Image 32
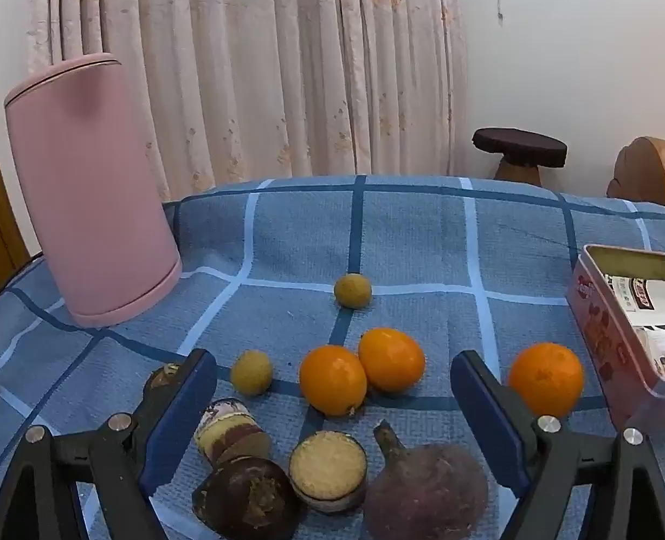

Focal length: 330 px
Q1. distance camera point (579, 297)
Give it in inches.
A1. 8.2 inches

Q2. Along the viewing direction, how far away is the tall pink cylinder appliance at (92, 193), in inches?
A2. 8.1 inches

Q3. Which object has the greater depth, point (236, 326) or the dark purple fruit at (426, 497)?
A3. point (236, 326)

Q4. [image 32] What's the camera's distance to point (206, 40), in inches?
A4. 30.9 inches

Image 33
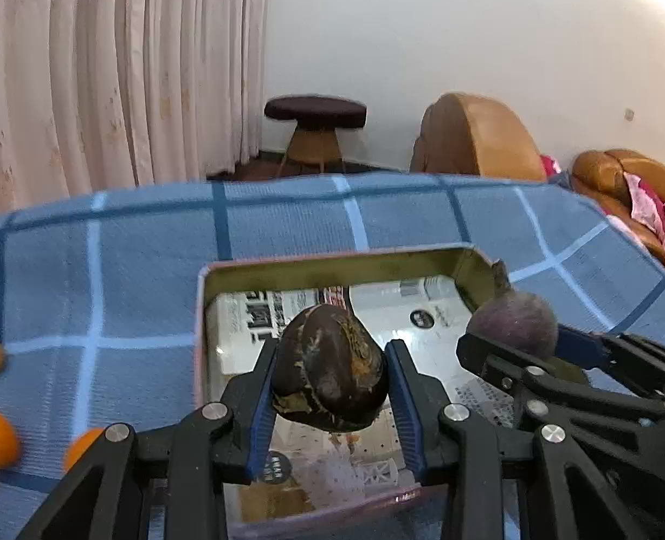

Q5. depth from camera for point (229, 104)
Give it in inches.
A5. 70.6 inches

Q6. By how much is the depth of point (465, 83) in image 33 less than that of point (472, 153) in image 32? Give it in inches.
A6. 14.0 inches

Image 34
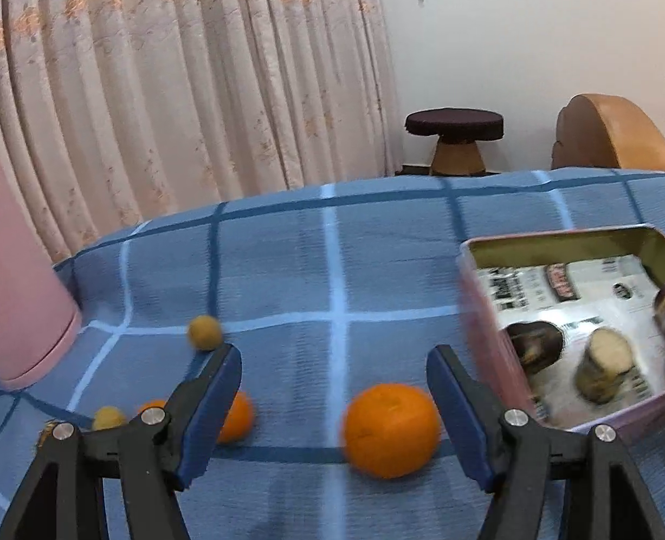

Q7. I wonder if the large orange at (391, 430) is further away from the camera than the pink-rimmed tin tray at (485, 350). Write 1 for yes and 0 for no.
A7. 0

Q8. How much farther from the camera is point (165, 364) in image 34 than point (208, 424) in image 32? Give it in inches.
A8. 3.3 inches

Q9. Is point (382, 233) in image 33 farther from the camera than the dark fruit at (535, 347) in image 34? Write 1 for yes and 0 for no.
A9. 1

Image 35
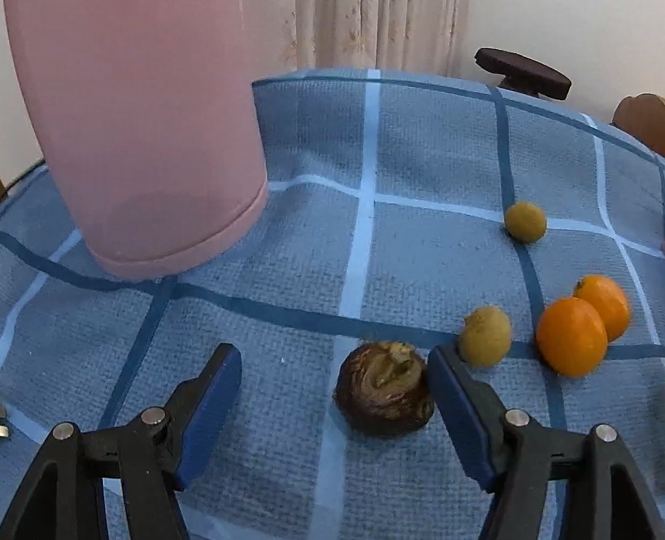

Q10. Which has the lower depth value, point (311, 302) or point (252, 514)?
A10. point (252, 514)

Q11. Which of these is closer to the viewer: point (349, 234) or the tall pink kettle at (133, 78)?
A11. the tall pink kettle at (133, 78)

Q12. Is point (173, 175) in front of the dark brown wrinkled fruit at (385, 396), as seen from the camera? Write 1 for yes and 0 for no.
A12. 0

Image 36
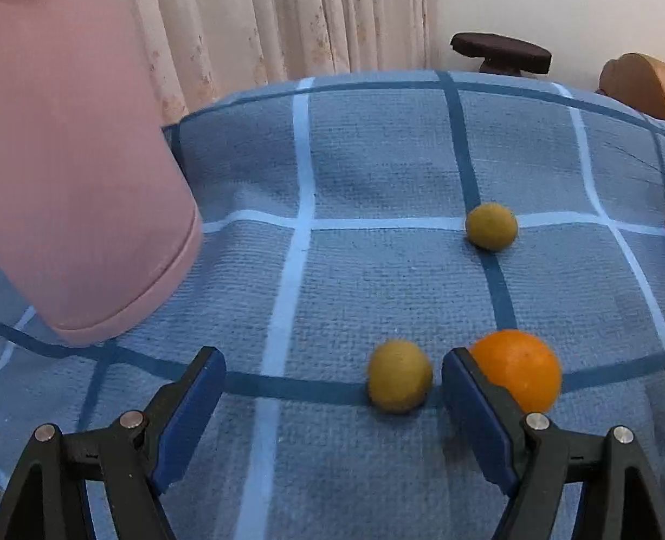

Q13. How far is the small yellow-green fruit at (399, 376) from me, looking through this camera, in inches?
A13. 4.4 inches

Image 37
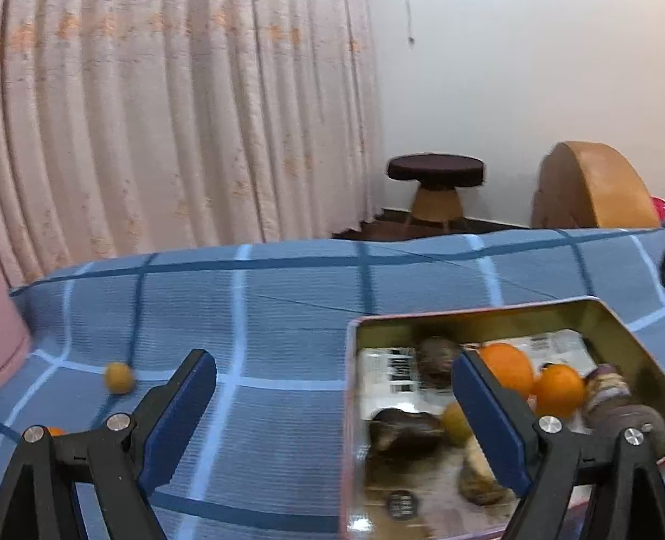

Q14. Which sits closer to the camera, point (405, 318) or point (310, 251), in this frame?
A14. point (405, 318)

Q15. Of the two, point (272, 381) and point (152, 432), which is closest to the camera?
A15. point (152, 432)

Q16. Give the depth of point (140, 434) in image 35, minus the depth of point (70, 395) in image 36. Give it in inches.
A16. -2.6 inches

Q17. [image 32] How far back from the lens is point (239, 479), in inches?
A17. 4.4 inches

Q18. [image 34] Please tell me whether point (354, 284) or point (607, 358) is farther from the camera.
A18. point (354, 284)

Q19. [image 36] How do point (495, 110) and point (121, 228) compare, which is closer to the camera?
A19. point (121, 228)

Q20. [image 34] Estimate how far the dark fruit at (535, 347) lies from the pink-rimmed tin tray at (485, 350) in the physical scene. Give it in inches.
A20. 1.1 inches

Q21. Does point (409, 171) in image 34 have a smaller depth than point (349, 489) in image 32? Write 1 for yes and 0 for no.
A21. 0

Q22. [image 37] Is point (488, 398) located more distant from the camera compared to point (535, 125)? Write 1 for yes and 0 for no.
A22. 0

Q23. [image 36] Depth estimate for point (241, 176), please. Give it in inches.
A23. 8.8 inches

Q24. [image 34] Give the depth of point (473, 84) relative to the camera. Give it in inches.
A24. 76.4 inches

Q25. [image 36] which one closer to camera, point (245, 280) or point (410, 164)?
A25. point (245, 280)

